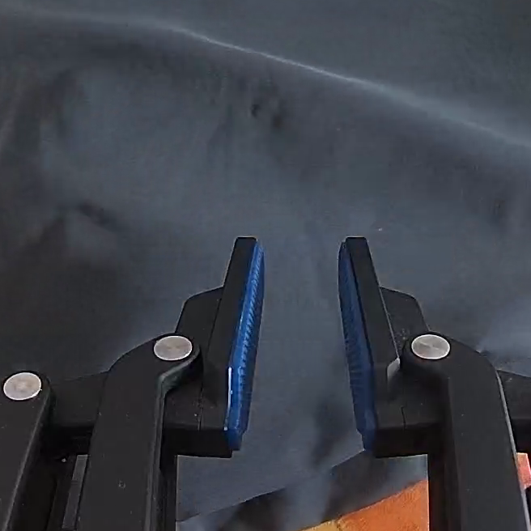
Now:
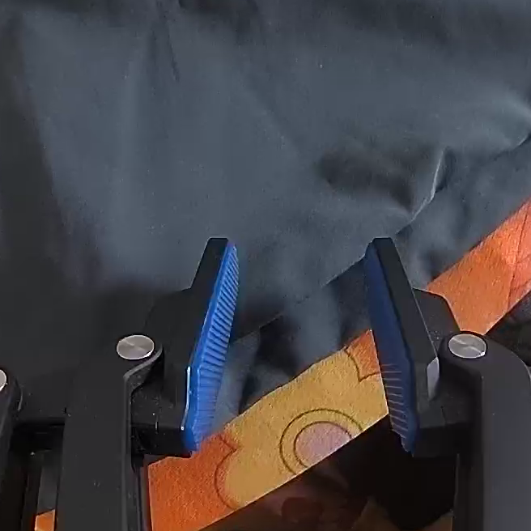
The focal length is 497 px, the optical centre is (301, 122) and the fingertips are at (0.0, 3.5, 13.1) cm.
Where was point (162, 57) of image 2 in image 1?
[217, 170]
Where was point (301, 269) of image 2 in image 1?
[308, 450]
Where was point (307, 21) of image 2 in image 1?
[378, 173]
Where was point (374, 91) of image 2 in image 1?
[427, 271]
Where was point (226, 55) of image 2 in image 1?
[287, 187]
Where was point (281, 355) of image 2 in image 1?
[263, 522]
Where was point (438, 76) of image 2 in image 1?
[492, 266]
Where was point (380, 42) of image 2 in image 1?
[444, 216]
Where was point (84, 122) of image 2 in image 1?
[114, 218]
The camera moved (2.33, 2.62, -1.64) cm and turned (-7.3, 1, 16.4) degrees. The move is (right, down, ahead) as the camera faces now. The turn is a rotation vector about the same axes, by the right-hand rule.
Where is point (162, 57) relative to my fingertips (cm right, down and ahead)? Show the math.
In image 1: (217, 170)
Lens distortion: small
With the camera's turn undone = (217, 170) rotated by (7.3, -1, -16.4) degrees = (217, 130)
Parallax in y = 130 - 57 = 73 px
Pixels from centre = 130 - 122 = 8 px
Depth = (focal length * move down - pixels from centre * move ahead) / parallax = (497 * 2.62 - 8 * (-1.64)) / 73 = (1302.14 - (-13.12)) / 73 = 1315.26 / 73 = 18.0 cm
Right of the camera: about -5.2 cm
Down from the camera: about -2.4 cm
Offset = (right, down, depth) - fingertips = (-5.2, -2.4, 18.0) - (0.0, 3.5, 13.1) = (-5.2, -5.9, 4.9) cm
Would closing now pinch that exact spot? no
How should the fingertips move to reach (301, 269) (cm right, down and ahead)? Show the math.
In image 1: (308, 450)
Lens distortion: too large to triangulate
Depth: about 14.7 cm
Right of the camera: about 0.0 cm
Down from the camera: about 4.5 cm
Offset = (right, down, depth) - fingertips = (0.0, 4.5, 14.7) - (0.0, 3.5, 13.1) = (0.0, 1.0, 1.6) cm
Would closing now pinch that exact spot? maybe
